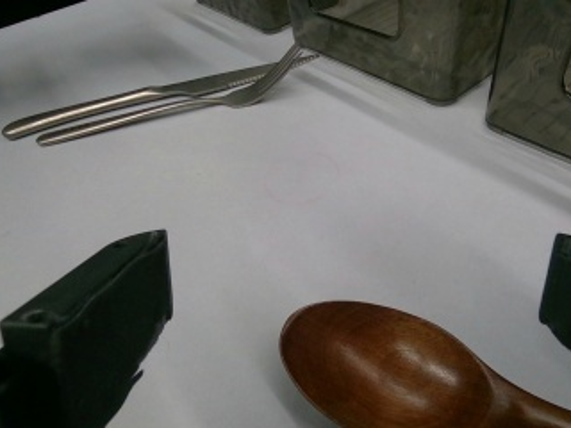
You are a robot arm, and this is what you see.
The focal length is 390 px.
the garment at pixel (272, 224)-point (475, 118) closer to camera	Not in the image
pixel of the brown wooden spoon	(382, 370)
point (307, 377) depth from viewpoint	117 mm
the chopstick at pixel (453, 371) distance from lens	Not in the image
